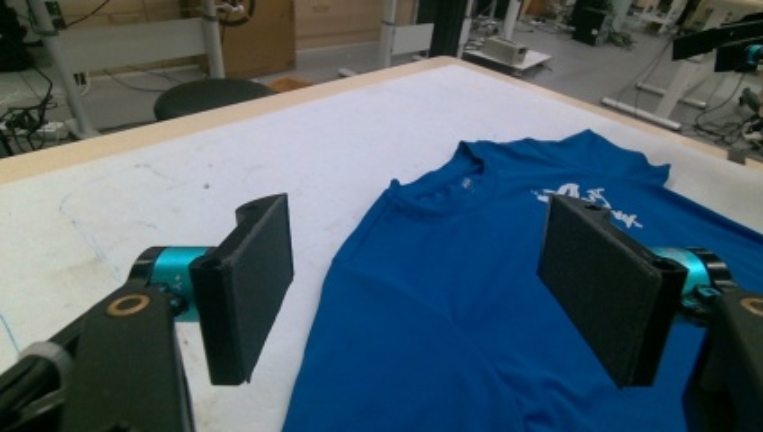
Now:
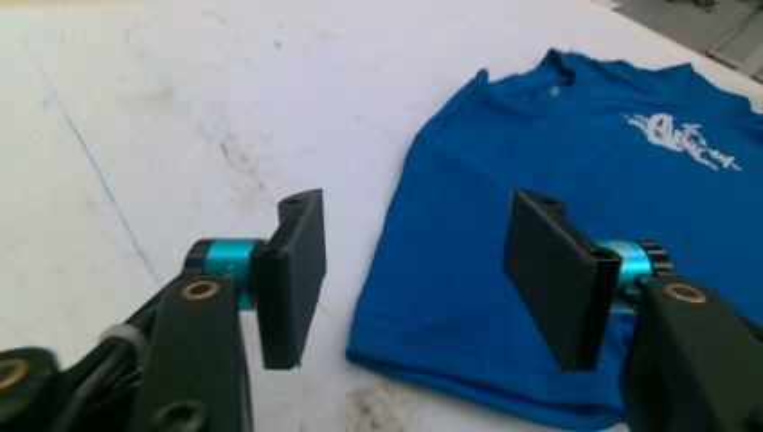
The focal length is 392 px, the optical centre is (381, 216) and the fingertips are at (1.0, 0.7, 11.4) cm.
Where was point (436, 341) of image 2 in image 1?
out of view
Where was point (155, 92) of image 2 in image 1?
[86, 261]
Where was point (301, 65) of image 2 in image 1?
[228, 204]
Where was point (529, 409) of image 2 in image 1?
out of view
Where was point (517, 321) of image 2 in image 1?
out of view
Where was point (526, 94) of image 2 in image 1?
[440, 190]
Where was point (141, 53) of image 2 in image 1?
[74, 221]
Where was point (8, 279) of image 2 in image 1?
out of view
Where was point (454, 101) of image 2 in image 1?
[370, 215]
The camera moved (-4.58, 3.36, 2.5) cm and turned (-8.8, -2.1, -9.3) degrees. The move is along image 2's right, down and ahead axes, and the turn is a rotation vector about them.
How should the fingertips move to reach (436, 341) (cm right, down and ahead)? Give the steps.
Match in image 1: out of view, so can't triangulate
Depth ≈ 16.1 cm
Right of the camera = (x − centre x) × depth / focal length = (436 − 381) × 16.1 / 392 = 2.3 cm
Down from the camera = (y − centre y) × depth / focal length = (341 − 216) × 16.1 / 392 = 5.1 cm
Offset = (right, down, depth) − fingertips = (2.3, 5.1, 16.1) − (1.0, 0.7, 11.4) = (1.3, 4.4, 4.7) cm
Between the fingers? no
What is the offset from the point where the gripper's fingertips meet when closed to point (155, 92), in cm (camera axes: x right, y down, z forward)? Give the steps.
Match in image 1: (86, 261)
Lens distortion: small
Without the rotation = (86, 261) rotated by (8.8, 2.1, 9.3) degrees = (108, 154)
Parallax in y = 154 − 92 = 62 px
Pixels from centre = 154 − 216 = -62 px
Depth = (focal length × move down − pixels from centre × move ahead) / parallax = (392 × 3.36 − (-62) × 2.5) / 62 = (1317.12 − (-155)) / 62 = 1472.12 / 62 = 23.7 cm
Right of the camera = (x − centre x) × depth / focal length = (155 − 381) × 23.7 / 392 = -13.7 cm
Down from the camera = (y − centre y) × depth / focal length = (92 − 216) × 23.7 / 392 = -7.5 cm
Offset = (right, down, depth) − fingertips = (-13.7, -7.5, 23.7) − (1.0, 0.7, 11.4) = (-14.7, -8.2, 12.3) cm
Between the fingers? no
